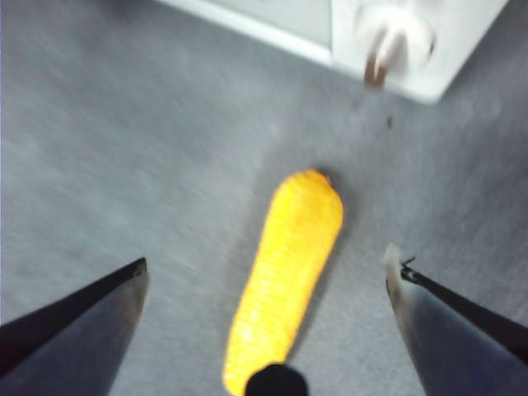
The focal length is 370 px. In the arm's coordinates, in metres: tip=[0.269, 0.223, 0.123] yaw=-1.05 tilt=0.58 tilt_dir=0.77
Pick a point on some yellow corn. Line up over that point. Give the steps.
Yellow corn: pixel (305, 214)
Spot straight below the gripper: (292, 268)
Gap right in the image ≈ 0.008 m
Gap up in the image ≈ 0.031 m
Image right, in the arm's axes = (cos(yaw), sin(yaw)) = (cos(-1.05), sin(-1.05)) = (0.498, -0.867)
Image up, in the arm's axes = (-sin(yaw), cos(yaw)) = (0.867, 0.498)
Move = gap right × image right + gap up × image up = 0.008 × (0.498, -0.867) + 0.031 × (0.867, 0.498) = (0.031, 0.009) m
Goal = tip + move = (0.269, 0.223) + (0.031, 0.009) = (0.300, 0.232) m
Length of the move = √(0.031² + 0.009²) = 0.032 m
Already lined up (within 0.02 m)? 0.032 ≥ 0.02, so no
